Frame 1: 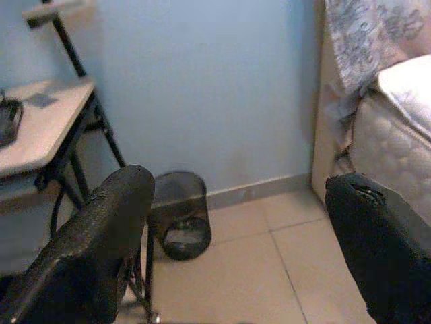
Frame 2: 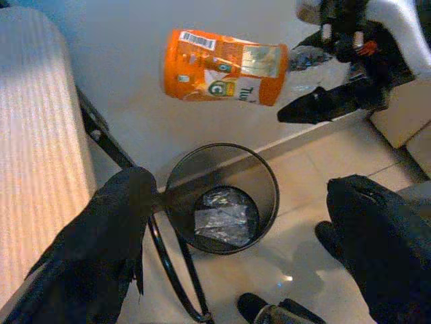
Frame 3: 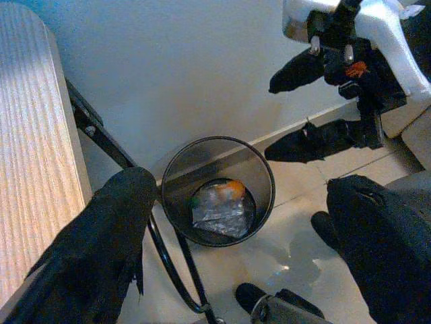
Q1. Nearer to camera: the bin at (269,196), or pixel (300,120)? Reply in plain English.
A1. The bin at (269,196), I think.

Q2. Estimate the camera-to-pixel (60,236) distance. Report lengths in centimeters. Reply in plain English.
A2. I'd estimate 6.5 cm.

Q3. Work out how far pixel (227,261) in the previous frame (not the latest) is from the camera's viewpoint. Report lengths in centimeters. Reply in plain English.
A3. The depth is 75.6 cm.

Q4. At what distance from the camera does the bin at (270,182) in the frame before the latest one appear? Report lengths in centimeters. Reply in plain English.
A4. Looks like 69.6 cm.

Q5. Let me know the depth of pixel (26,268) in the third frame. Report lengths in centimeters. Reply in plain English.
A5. I'd say 14.4 cm.

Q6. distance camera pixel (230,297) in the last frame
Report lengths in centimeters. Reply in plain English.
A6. The depth is 72.8 cm.

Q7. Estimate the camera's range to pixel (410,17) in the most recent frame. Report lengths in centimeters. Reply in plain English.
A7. 13.9 cm or so.

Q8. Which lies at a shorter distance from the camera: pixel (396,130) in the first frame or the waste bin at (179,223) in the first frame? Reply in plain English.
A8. Pixel (396,130) in the first frame sits closer.

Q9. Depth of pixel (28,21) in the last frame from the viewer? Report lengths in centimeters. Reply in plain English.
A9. Somewhere near 20.5 cm.

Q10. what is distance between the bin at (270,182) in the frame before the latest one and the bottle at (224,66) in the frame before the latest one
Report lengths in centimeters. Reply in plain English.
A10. Around 51.7 cm.

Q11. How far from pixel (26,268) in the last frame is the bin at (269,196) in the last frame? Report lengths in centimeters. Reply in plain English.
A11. It comes to 58.2 cm.

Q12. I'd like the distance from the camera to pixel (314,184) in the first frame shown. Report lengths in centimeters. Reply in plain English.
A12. It's roughly 113.9 cm from the lens.

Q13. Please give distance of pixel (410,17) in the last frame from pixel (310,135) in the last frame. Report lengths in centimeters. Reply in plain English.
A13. My estimate is 11.3 cm.

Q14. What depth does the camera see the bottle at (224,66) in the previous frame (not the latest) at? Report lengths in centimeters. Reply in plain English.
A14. About 21.0 cm.

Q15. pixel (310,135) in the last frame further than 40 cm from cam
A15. Nope.

